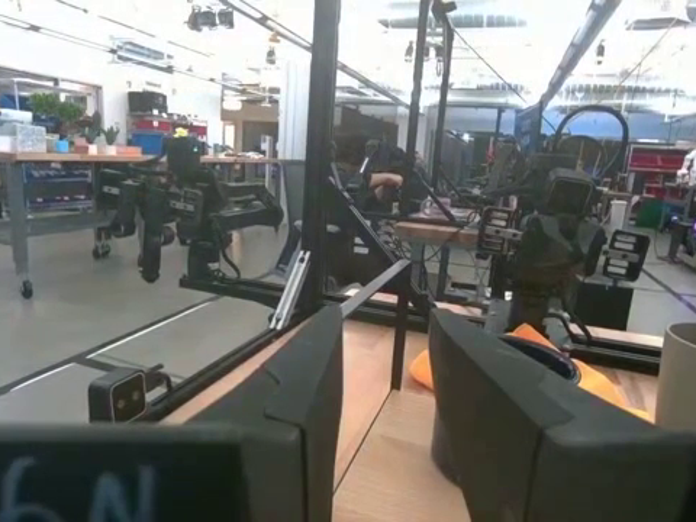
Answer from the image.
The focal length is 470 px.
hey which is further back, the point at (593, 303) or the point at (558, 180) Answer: My answer is the point at (593, 303).
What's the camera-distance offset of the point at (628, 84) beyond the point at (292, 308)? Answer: Just about 3.409 meters.
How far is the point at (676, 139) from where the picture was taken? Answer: The depth is 4.415 meters.
